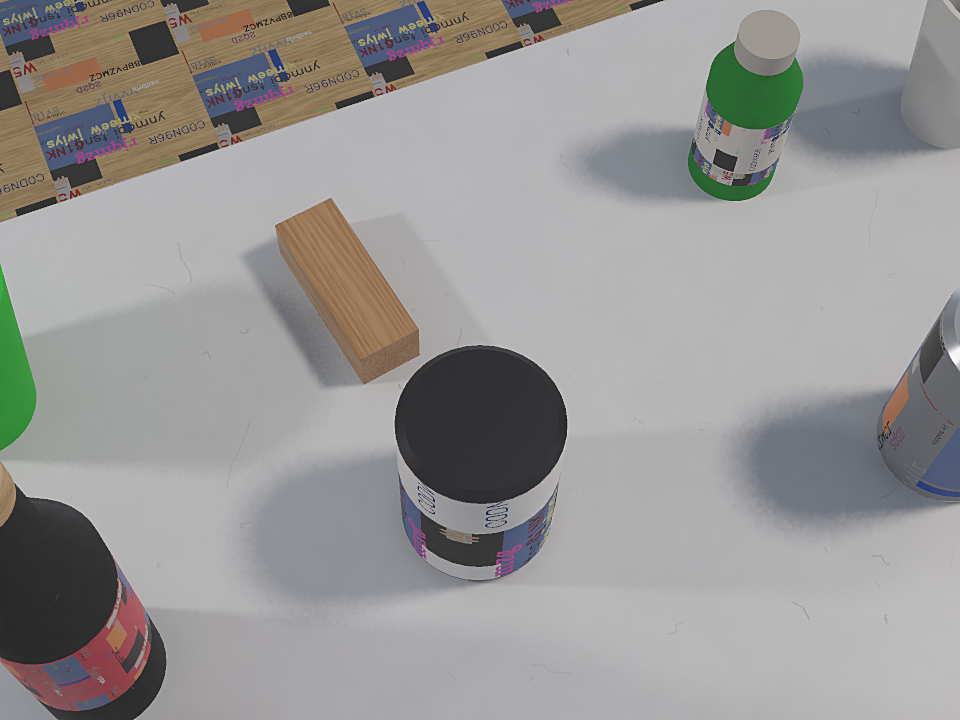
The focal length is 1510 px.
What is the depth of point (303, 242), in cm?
77.5
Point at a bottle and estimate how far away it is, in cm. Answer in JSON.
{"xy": [747, 108], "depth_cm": 75.3}
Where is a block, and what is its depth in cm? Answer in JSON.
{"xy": [348, 291], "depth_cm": 76.2}
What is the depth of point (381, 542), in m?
0.733
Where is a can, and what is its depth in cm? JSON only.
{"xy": [479, 460], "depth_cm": 63.4}
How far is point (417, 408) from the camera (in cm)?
64.5
